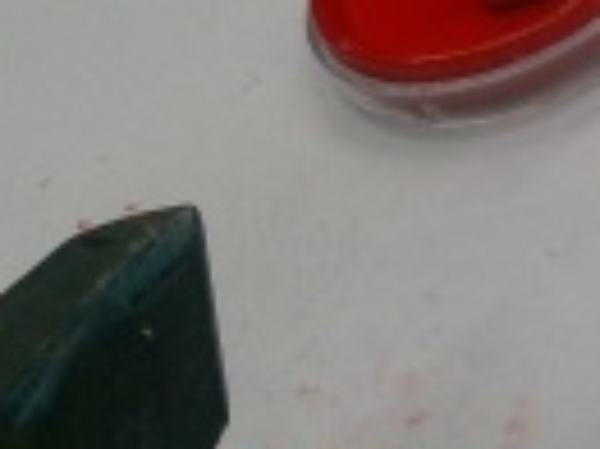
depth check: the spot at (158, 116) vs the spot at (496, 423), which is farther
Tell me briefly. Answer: The spot at (158, 116), I'd say.
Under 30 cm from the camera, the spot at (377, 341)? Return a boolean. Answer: True
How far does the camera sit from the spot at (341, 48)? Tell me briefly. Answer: 20.1 cm, roughly.
